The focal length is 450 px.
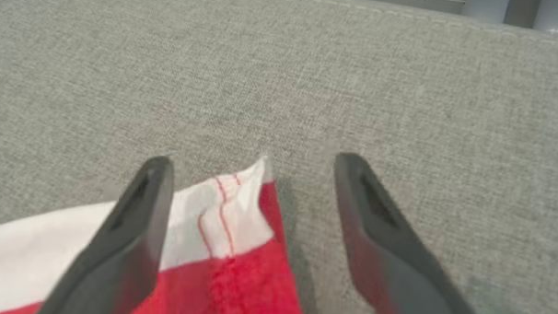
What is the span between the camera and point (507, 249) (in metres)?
0.139

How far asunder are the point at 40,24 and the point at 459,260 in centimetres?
21.1

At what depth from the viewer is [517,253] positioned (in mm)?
138

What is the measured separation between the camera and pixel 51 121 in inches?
7.23

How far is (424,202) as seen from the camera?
148mm

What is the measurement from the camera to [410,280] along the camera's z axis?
7.7 cm

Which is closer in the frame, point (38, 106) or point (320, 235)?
point (320, 235)

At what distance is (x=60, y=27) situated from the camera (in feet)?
0.693

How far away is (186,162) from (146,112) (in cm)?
3.1

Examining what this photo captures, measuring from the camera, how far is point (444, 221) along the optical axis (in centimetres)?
14.5

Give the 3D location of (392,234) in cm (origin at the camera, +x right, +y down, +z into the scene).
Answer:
(2.1, 1.4, 8.7)

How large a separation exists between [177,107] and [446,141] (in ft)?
0.328

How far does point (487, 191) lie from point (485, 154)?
0.013m

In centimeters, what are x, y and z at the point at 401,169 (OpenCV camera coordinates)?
(4.0, 0.4, 15.5)

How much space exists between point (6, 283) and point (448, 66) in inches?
6.57

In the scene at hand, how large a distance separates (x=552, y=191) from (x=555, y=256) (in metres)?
0.020

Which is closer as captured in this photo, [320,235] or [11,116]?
[320,235]

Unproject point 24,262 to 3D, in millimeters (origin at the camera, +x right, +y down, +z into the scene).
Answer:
(-88, 37, 151)

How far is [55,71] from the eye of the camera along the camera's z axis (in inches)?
7.78

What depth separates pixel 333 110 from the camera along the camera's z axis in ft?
0.556
